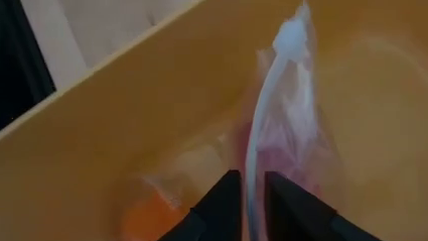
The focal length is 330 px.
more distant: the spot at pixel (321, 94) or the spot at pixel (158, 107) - The spot at pixel (321, 94).
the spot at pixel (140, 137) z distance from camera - 19cm.
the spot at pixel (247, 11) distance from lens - 14cm.
